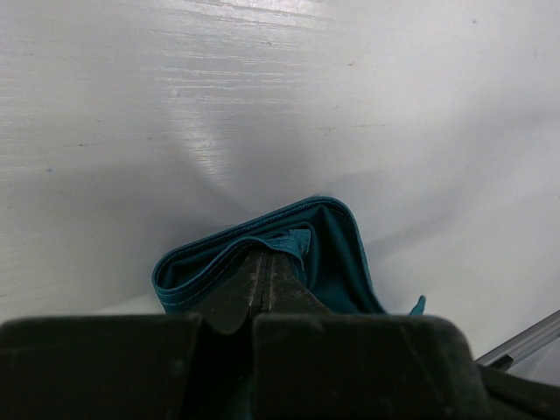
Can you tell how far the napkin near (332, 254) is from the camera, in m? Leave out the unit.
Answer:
0.17
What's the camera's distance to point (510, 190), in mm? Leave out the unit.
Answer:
249
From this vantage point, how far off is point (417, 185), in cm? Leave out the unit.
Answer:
19
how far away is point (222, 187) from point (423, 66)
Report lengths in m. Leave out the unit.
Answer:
0.10
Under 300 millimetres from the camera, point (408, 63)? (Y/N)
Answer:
Y
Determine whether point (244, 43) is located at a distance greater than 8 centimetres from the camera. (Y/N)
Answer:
Y
